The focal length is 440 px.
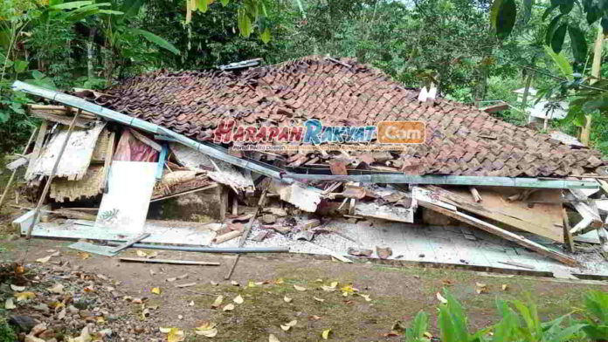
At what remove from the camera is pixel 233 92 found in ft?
31.4

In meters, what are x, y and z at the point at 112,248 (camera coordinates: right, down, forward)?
(-2.80, 1.13, 6.40)

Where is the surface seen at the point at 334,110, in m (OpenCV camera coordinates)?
(0.59, -1.20, 8.63)

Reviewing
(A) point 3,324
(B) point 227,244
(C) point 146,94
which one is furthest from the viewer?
(C) point 146,94

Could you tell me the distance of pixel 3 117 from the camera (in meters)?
8.41

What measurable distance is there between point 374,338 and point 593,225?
4.53 meters

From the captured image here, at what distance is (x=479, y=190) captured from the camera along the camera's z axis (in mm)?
6902

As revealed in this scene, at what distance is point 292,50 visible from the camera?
1538 cm

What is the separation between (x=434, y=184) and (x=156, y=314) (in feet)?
14.5

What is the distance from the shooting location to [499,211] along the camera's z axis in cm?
670

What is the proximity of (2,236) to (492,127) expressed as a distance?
865 cm

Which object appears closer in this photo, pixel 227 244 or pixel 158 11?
pixel 227 244

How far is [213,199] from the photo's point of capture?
23.9ft

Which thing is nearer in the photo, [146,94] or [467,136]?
[467,136]

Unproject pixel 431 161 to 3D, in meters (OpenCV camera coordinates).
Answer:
(2.05, -0.15, 7.06)

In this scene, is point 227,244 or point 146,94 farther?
point 146,94

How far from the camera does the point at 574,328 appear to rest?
1.59 m

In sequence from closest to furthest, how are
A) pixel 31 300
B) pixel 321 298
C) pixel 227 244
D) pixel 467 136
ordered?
pixel 31 300 → pixel 321 298 → pixel 227 244 → pixel 467 136

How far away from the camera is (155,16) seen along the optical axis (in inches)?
535

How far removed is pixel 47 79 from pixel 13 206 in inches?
115

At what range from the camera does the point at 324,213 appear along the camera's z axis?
7.52 meters

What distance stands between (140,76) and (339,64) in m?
5.12

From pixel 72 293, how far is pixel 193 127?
389cm
